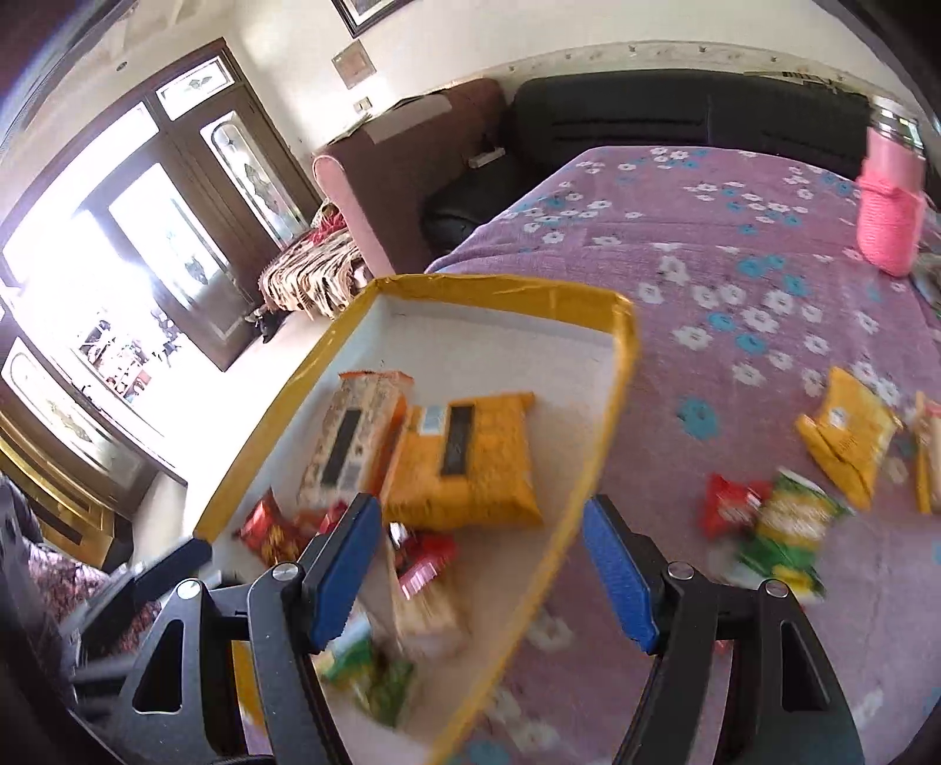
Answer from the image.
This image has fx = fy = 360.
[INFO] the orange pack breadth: 0.074 metres
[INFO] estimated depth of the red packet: 0.140 metres
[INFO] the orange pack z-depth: 0.173 metres
